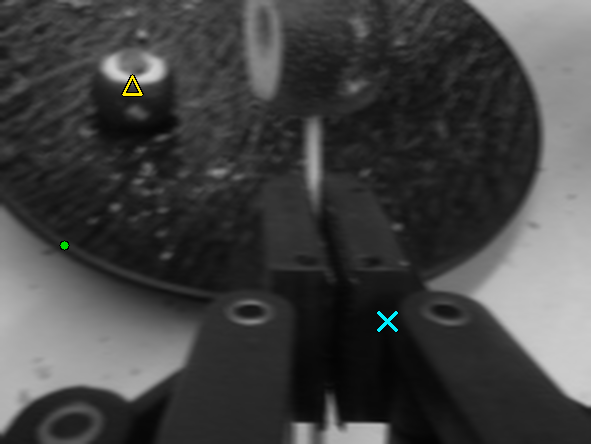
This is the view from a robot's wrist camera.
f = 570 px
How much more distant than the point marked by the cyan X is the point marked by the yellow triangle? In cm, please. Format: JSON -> {"result_cm": 10.5}
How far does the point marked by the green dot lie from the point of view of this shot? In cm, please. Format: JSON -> {"result_cm": 14.7}
